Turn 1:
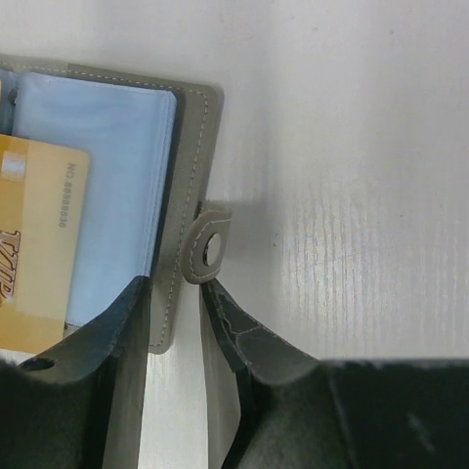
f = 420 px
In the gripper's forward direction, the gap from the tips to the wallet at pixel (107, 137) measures 4.3 cm.
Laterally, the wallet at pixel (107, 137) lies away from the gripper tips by 2.4 cm left.
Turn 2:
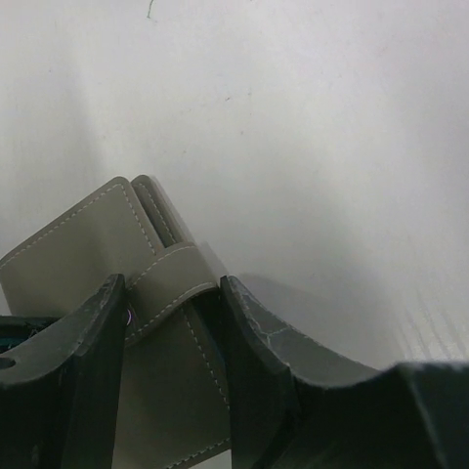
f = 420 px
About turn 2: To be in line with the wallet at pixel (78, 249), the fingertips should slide 3.9 cm left.
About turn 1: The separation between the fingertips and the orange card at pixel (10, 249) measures 6.7 cm.
